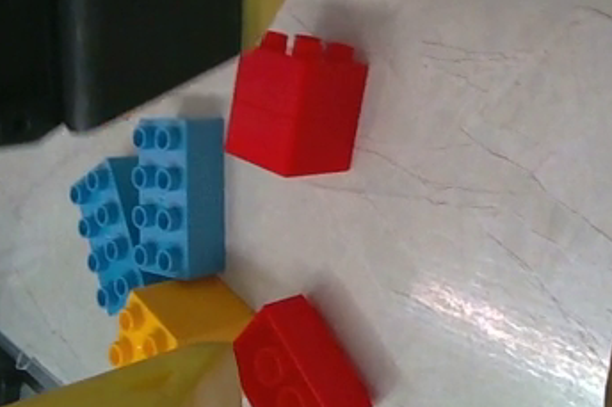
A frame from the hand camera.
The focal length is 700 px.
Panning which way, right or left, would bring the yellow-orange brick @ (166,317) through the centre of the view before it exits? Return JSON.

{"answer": "left"}

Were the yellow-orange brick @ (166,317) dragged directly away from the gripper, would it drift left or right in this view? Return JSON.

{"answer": "left"}

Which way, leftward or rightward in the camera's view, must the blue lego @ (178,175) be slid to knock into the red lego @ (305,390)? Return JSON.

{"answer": "rightward"}

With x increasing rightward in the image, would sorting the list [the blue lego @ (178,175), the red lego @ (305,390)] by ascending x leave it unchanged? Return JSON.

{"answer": "yes"}

